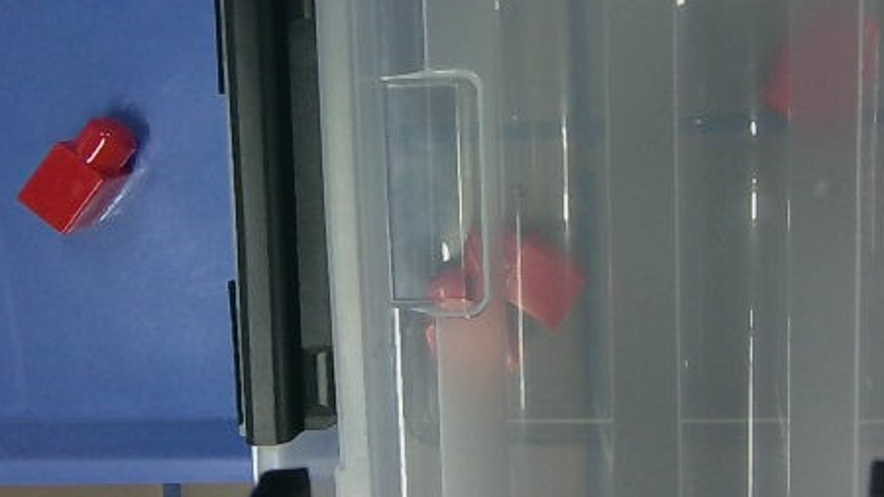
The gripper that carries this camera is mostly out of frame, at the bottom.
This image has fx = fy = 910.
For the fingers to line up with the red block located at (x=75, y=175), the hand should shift 23.5 centimetres left.
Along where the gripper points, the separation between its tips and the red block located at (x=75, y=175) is 30.0 centimetres.
